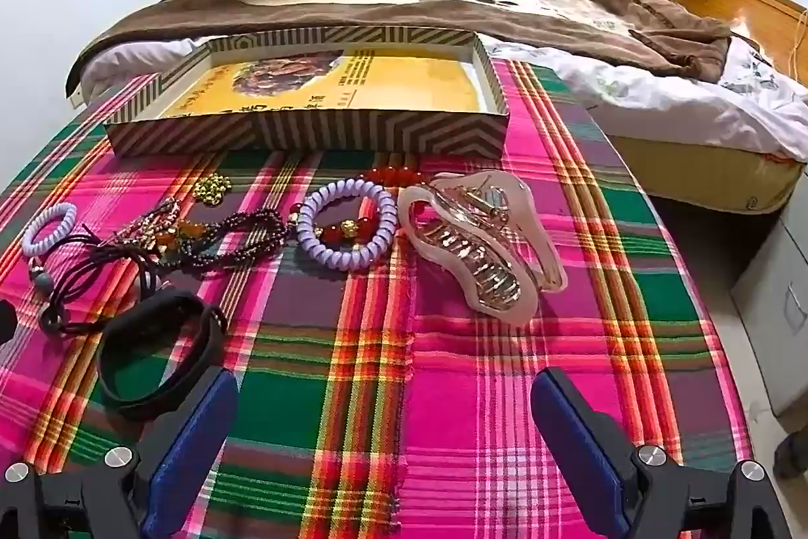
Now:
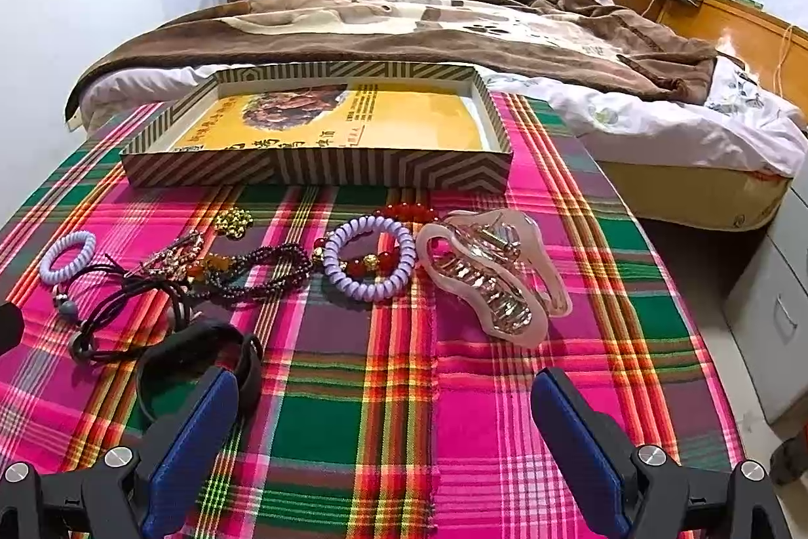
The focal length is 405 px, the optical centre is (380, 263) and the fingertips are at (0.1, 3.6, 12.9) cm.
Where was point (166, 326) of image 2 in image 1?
[134, 296]
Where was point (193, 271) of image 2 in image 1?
[164, 239]
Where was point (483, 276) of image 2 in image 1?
[471, 245]
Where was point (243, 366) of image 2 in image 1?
[201, 337]
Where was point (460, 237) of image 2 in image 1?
[441, 199]
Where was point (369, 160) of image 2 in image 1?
[355, 122]
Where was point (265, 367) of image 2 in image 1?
[228, 339]
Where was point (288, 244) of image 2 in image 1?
[263, 209]
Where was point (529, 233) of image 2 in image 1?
[520, 197]
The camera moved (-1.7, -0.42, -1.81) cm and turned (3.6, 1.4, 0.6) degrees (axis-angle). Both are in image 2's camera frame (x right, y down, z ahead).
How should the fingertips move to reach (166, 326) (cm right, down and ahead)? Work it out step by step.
Match in image 1: (134, 296)
Lens distortion: too large to triangulate
Estimated depth ≈ 20.4 cm
Right of the camera ≈ -12.2 cm
Down from the camera ≈ 3.5 cm
Offset = (right, down, depth) - fingertips = (-12.2, 3.5, 20.4) - (0.1, 3.6, 12.9) = (-12.3, -0.1, 7.5) cm
If I closed now, would that point be between the fingertips? no
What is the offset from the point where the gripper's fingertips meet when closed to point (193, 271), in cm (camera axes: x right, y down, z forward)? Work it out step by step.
Match in image 1: (164, 239)
Lens distortion: too large to triangulate
Estimated depth ≈ 21.6 cm
Right of the camera ≈ -10.8 cm
Down from the camera ≈ 0.5 cm
Offset = (right, down, depth) - fingertips = (-10.8, 0.5, 21.6) - (0.1, 3.6, 12.9) = (-10.9, -3.1, 8.7) cm
If I closed now, would that point be between the fingertips? no
